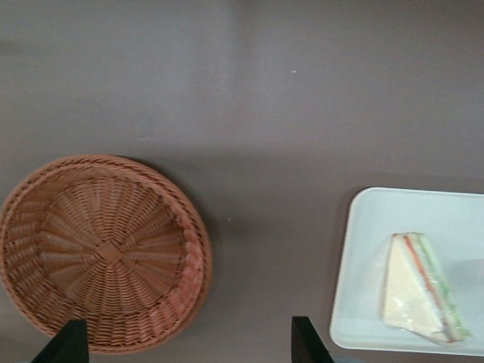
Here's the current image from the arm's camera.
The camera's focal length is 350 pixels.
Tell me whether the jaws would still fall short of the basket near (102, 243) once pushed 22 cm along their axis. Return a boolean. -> true
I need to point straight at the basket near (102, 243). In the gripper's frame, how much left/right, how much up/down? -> The gripper should go 15.0 cm left and 7.6 cm down.
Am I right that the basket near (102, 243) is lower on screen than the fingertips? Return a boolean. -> False.
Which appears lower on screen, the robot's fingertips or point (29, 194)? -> In the photo, the robot's fingertips appear lower than point (29, 194).
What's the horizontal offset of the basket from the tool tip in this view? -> 15.0 cm left or so.
